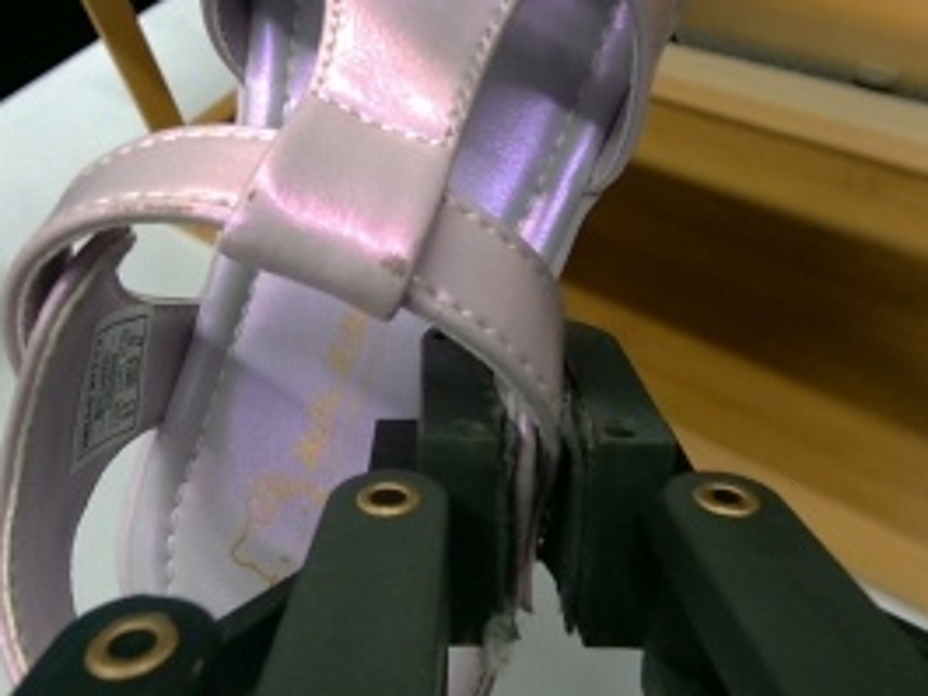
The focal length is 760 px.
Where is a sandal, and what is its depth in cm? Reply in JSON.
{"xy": [439, 40], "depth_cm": 8.0}
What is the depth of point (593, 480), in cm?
7.7
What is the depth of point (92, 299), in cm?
9.6
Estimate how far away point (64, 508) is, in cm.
11.3
